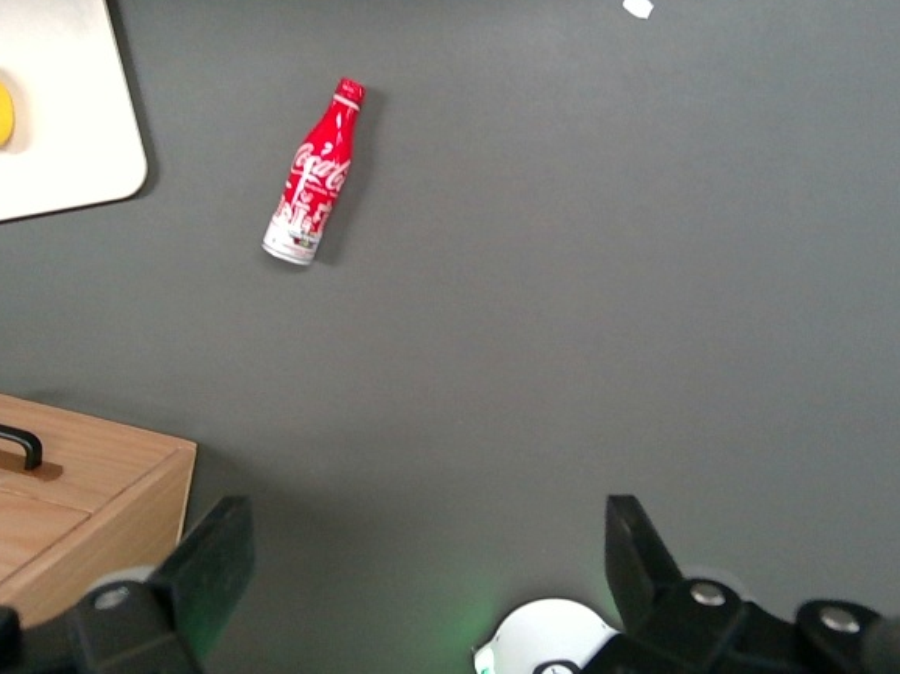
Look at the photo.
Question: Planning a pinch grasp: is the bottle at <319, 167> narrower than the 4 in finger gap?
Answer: yes

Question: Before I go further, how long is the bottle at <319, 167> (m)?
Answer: 0.188 m

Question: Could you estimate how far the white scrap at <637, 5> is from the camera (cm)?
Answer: 60.7 cm

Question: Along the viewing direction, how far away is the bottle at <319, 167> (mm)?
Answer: 581 mm

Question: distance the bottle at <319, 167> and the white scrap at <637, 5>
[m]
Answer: 0.361 m

